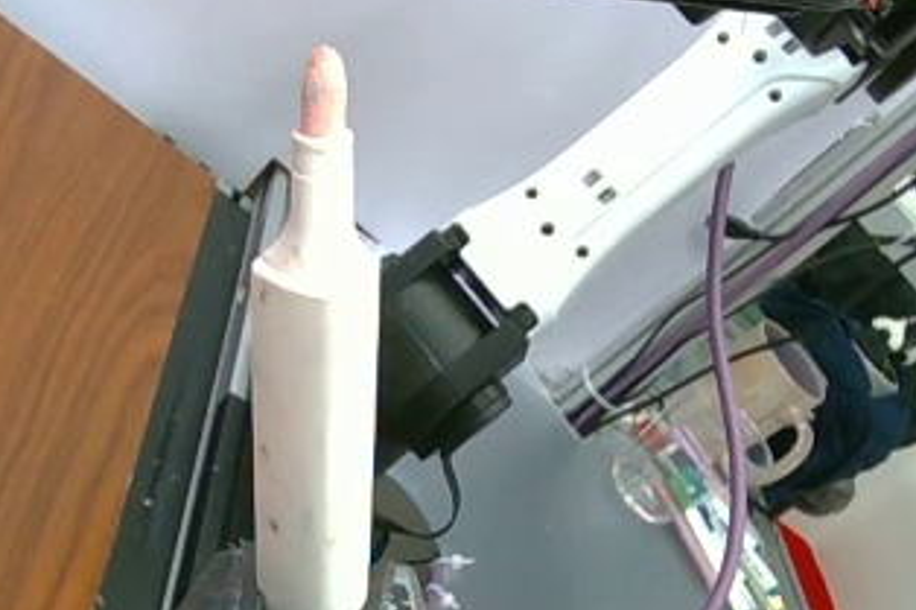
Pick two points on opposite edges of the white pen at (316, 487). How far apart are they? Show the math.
True size ≈ 1.2 cm
Endpoints: (255, 487), (371, 487)
Size in the image = 371 - 255 = 116 px
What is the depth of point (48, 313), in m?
0.545
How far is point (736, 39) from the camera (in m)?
0.500
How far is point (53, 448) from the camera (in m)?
0.489
